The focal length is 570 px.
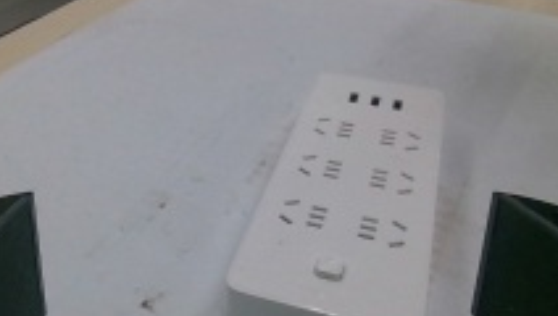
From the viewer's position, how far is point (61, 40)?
0.513 metres

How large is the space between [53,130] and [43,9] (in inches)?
91.21

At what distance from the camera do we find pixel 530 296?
0.095m

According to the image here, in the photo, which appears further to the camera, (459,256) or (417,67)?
(417,67)

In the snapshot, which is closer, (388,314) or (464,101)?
(388,314)

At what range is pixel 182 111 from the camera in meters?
0.421

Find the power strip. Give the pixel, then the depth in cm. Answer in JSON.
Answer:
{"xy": [340, 217], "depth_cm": 29.0}

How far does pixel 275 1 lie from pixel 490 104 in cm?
25.2

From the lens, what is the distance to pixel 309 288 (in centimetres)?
24.9

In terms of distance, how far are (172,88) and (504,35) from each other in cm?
31.3

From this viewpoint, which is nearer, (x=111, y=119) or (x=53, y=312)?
(x=53, y=312)

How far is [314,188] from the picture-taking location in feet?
1.013

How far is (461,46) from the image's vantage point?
1.762ft

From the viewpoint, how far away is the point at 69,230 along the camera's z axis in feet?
1.018

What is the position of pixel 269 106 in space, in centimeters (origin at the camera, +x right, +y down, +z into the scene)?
(-0.8, -3.7, 43.2)

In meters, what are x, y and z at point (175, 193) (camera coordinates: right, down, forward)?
(-0.064, 0.022, 0.343)

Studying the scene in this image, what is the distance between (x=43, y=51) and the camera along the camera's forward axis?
492mm

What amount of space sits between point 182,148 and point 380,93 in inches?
5.35
